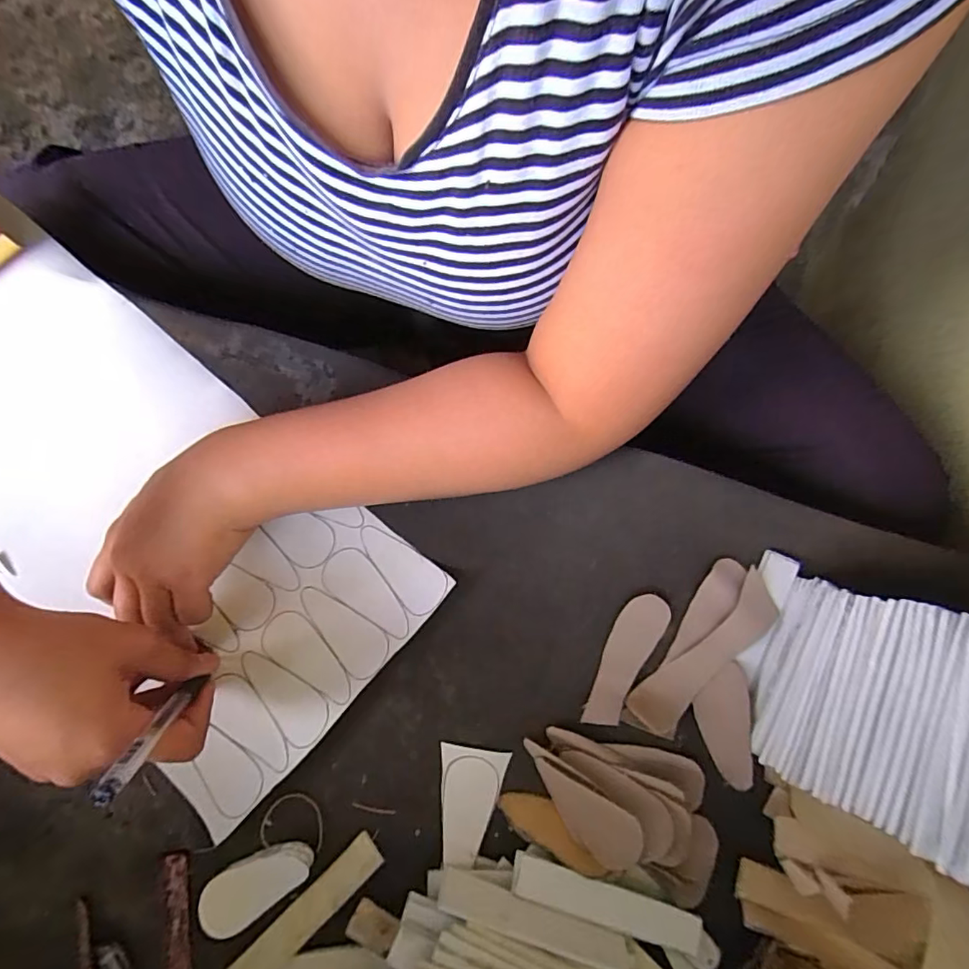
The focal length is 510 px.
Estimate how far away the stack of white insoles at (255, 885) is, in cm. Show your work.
Edge pixels: (201, 930), (308, 845)
Real span ≈ 8.1 cm
Span in the image = sqrt((308 - 201)^2 + (930 - 845)^2) = 137 px
Distance from the camera = focal length * real span / span in the image = 510 * 8.1 / 137 = 30.2 cm
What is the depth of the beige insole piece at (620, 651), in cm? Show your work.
Edge pixels: (656, 594), (591, 724)
Real span ≈ 9.0 cm
Span in the image = sqrt((656 - 591)^2 + (724 - 594)^2) = 145 px
Distance from the camera = focal length * real span / span in the image = 510 * 9.0 / 145 = 31.7 cm
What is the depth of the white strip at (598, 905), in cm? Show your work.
Edge pixels: (514, 869), (709, 942)
Real span ≈ 11.8 cm
Span in the image = sqrt((709 - 514)^2 + (942 - 869)^2) = 208 px
Distance from the camera = focal length * real span / span in the image = 510 * 11.8 / 208 = 28.9 cm
